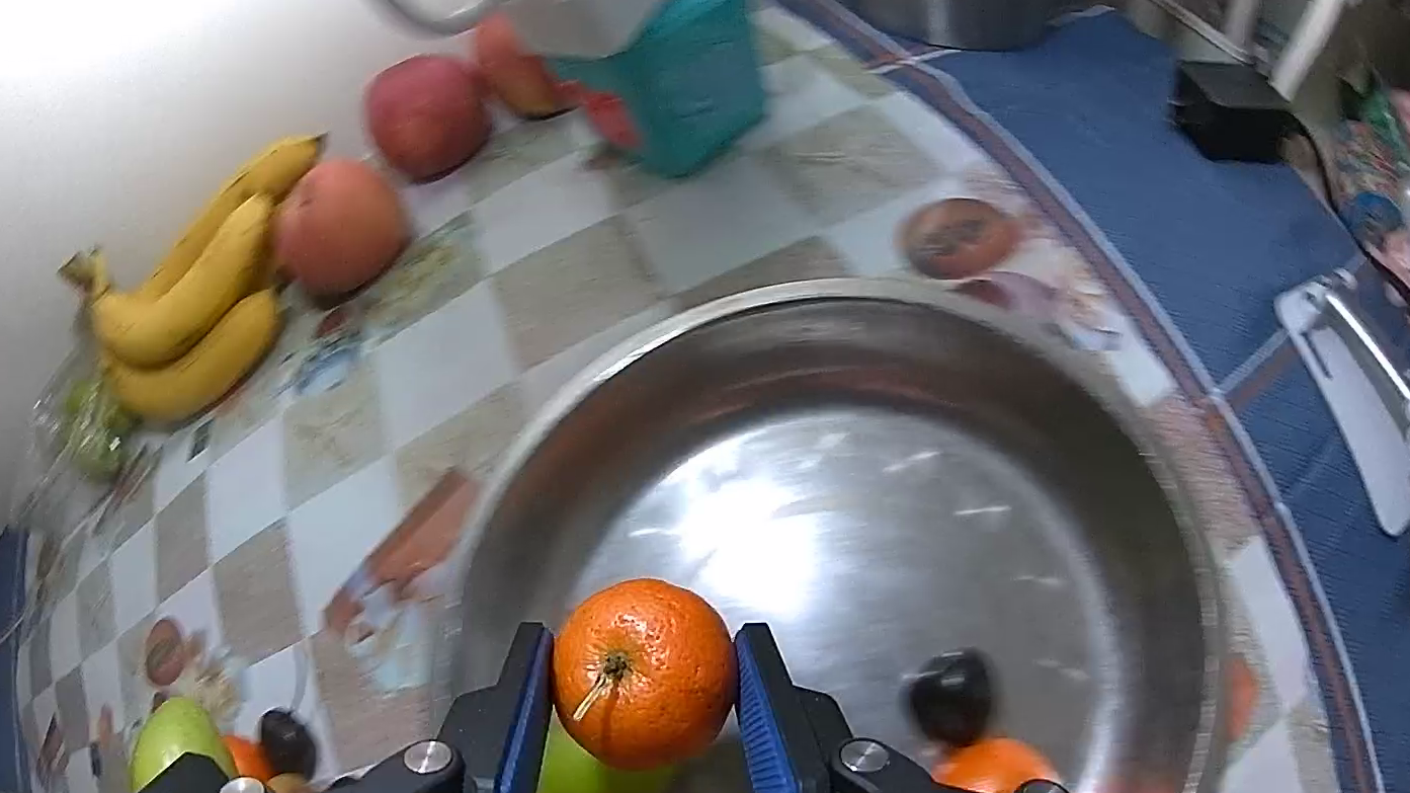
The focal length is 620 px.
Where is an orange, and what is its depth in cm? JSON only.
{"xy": [642, 673], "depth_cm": 10.5}
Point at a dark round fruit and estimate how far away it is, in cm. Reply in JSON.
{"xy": [951, 697], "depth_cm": 14.1}
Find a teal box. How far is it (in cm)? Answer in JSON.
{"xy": [681, 93], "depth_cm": 21.6}
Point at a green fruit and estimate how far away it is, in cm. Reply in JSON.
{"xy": [181, 729], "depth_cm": 13.2}
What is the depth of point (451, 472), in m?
0.24
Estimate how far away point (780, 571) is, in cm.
18.9
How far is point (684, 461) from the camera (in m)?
0.21
